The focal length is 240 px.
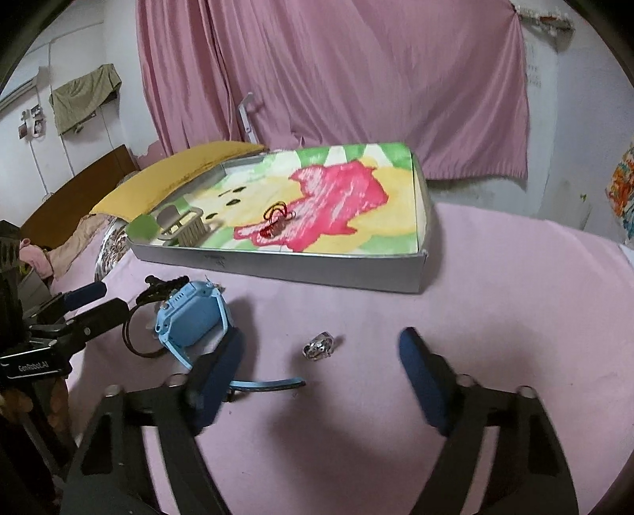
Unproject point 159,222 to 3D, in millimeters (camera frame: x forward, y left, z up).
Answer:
(240, 188, 53)

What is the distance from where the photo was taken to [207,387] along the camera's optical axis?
0.225ft

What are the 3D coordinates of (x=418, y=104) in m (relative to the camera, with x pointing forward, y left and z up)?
(0.902, -0.474, 0.775)

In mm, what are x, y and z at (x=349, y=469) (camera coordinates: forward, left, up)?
(92, -16, -103)

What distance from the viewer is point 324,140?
125.1cm

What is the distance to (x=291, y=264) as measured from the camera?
0.569 feet

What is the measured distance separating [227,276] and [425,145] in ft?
3.98

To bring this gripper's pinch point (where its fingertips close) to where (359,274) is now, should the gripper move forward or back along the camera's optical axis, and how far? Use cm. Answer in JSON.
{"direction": "forward", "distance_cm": 3.4}

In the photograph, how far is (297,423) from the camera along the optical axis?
0.12 metres

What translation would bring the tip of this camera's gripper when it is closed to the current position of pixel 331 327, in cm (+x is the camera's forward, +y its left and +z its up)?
(3.1, -0.7, -0.4)

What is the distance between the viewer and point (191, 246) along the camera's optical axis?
249 millimetres

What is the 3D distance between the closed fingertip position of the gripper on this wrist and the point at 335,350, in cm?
2.6

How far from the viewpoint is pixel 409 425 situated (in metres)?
0.10

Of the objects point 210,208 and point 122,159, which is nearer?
point 210,208

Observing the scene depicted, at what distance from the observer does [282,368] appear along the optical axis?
14.3 cm

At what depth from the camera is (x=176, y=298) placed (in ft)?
0.47

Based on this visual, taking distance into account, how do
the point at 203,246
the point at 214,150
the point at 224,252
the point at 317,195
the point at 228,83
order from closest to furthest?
the point at 224,252 → the point at 203,246 → the point at 317,195 → the point at 214,150 → the point at 228,83

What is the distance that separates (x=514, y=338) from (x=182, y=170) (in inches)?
31.25

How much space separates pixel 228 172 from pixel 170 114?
1648mm

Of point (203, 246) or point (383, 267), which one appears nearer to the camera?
point (383, 267)

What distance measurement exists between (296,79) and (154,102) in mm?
1207

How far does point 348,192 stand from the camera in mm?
295

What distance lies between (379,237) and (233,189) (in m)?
0.27

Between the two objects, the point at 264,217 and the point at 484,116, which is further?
the point at 484,116

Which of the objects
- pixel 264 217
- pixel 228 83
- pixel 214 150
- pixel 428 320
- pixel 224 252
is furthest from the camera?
pixel 228 83

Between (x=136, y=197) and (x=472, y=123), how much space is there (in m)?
1.38

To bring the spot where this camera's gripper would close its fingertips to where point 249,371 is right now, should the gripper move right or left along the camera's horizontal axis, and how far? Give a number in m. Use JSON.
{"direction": "left", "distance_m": 0.046}
